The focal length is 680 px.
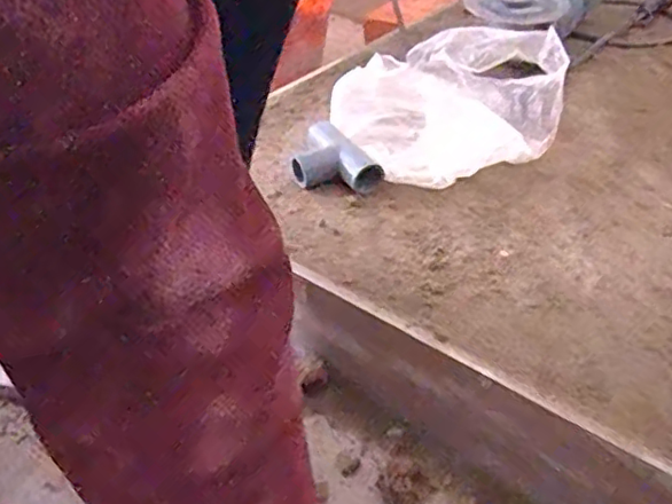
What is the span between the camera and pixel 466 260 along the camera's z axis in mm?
476

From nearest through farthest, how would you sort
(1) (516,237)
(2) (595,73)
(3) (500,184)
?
(1) (516,237) < (3) (500,184) < (2) (595,73)

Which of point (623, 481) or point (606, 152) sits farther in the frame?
point (606, 152)

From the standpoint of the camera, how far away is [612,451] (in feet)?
1.183

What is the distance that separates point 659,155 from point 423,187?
220 millimetres

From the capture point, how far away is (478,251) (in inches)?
19.02

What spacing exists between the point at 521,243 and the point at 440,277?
6.9cm

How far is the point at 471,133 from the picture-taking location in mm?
559

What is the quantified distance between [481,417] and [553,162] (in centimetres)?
25.4

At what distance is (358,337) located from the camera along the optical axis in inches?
18.04

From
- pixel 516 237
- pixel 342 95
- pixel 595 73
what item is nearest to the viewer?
pixel 516 237

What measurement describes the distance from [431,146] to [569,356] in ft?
0.768

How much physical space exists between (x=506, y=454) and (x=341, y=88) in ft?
1.136

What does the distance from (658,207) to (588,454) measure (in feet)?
0.743

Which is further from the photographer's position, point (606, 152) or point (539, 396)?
point (606, 152)

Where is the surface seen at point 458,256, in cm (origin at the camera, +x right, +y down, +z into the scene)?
(8.6, 0.3, 48.1)

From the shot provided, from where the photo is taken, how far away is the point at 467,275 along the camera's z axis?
464 mm

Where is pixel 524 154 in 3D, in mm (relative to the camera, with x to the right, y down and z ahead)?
(150, -78, 543)

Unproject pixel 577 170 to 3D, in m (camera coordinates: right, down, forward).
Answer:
(0.198, -0.067, 0.560)

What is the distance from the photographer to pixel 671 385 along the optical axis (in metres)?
0.383

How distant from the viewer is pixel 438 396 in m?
0.432

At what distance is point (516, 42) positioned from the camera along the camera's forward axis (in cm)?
57.5

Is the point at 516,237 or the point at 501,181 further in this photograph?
the point at 501,181
